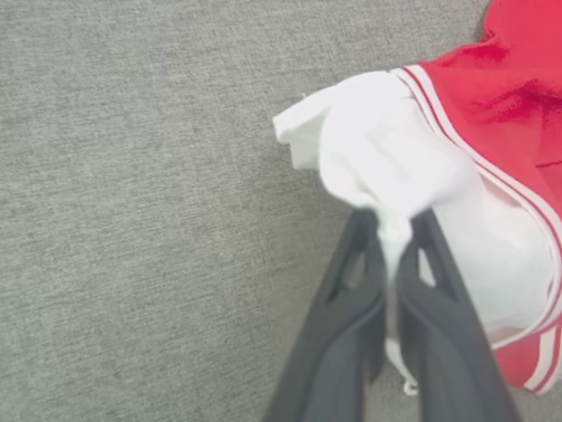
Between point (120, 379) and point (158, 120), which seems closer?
point (120, 379)

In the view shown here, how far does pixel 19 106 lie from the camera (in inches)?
8.75

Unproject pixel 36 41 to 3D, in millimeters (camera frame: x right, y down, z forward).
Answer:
(-92, -66, 231)

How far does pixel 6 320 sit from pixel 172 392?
0.06 meters

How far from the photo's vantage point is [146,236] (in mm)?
216

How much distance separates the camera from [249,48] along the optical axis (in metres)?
0.24

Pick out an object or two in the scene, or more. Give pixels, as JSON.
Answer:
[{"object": "white sleeve", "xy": [384, 149]}]

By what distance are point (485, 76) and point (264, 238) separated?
115 mm

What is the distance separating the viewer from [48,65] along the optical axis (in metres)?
0.23

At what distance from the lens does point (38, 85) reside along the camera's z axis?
226 mm

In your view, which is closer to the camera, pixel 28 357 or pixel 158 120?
pixel 28 357

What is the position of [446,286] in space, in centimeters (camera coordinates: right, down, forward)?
(2.5, 1.2, 8.1)

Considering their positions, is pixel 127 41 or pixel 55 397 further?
pixel 127 41

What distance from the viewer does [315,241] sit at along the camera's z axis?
0.738 feet

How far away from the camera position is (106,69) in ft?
0.76

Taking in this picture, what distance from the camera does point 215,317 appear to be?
0.21m

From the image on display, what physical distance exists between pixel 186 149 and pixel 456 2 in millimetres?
155

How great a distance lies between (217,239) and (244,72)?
0.238 ft
